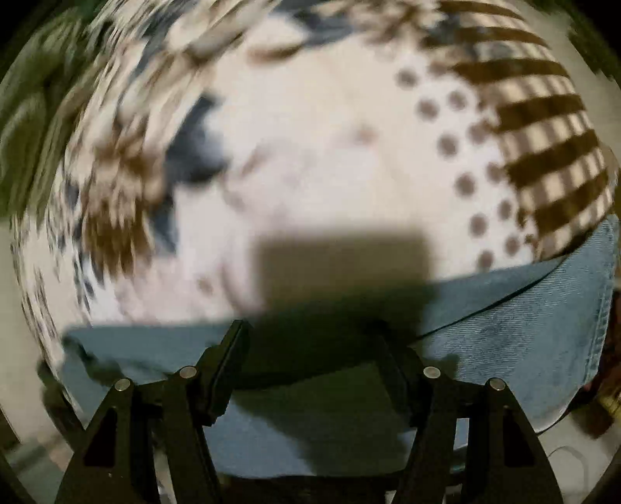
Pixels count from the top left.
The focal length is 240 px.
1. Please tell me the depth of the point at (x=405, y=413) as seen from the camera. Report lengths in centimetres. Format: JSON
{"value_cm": 6.6}
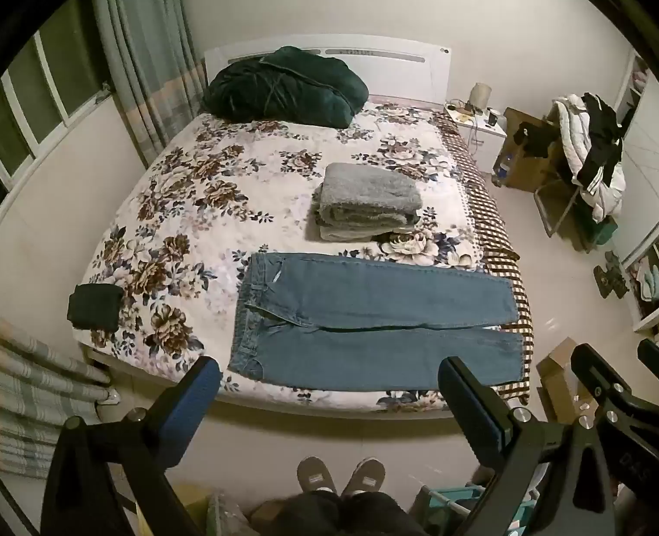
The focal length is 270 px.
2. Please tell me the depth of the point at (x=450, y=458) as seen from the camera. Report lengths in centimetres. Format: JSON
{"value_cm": 70.9}
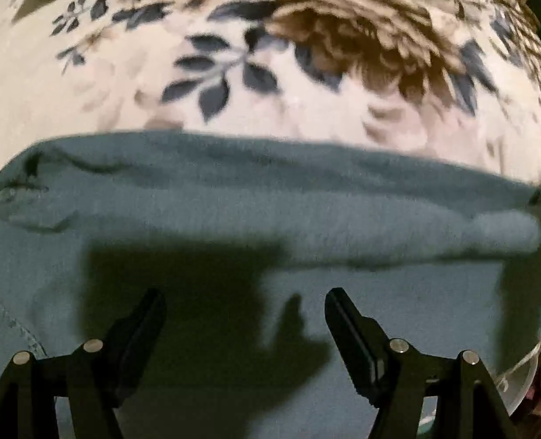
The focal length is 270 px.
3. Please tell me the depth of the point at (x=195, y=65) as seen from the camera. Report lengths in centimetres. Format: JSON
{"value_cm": 15.9}
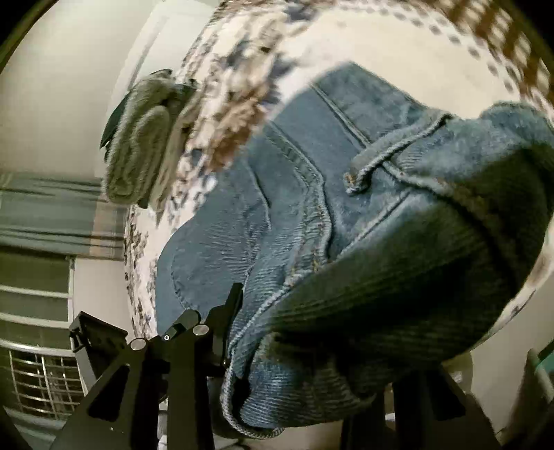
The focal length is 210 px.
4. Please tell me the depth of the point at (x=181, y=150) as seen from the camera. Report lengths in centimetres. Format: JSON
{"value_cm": 41.0}
